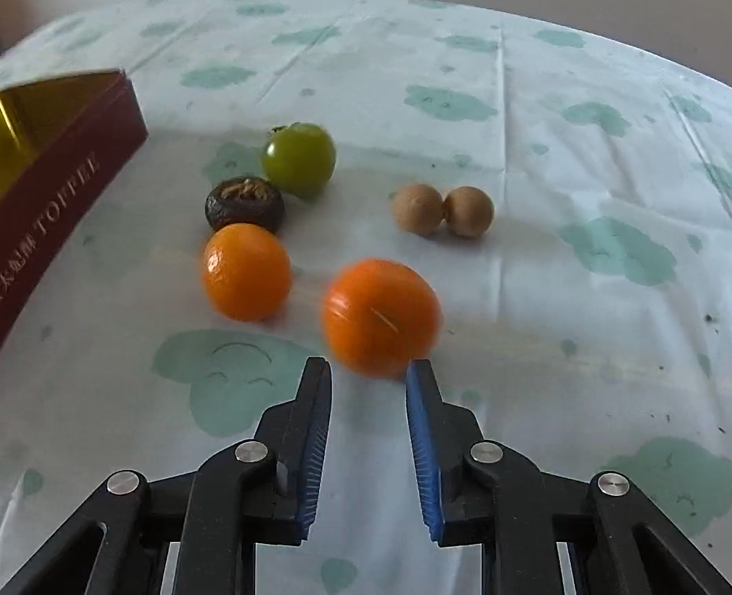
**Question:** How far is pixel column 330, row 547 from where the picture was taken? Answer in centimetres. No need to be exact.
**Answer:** 12 cm

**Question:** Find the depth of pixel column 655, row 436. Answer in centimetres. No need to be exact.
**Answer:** 13 cm

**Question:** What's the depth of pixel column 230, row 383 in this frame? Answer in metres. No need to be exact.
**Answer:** 0.15 m

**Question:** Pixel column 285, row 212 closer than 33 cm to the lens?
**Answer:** yep

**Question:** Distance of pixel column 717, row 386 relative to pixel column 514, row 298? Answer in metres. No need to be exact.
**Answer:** 0.11 m

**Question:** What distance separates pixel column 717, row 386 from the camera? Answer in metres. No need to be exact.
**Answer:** 0.14 m

